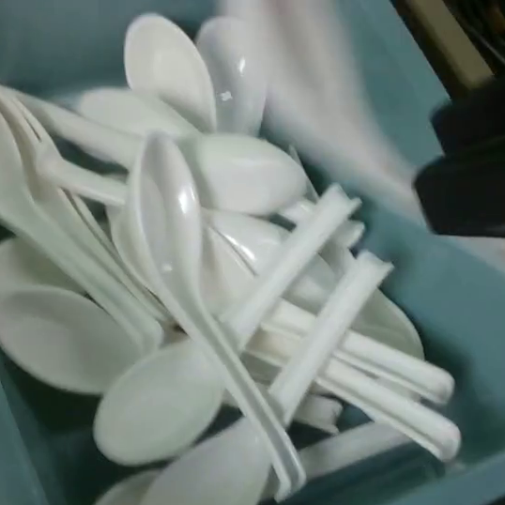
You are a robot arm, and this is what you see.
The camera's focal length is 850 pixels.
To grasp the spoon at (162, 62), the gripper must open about 3.1 cm.
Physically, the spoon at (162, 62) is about 4.7 cm in length.
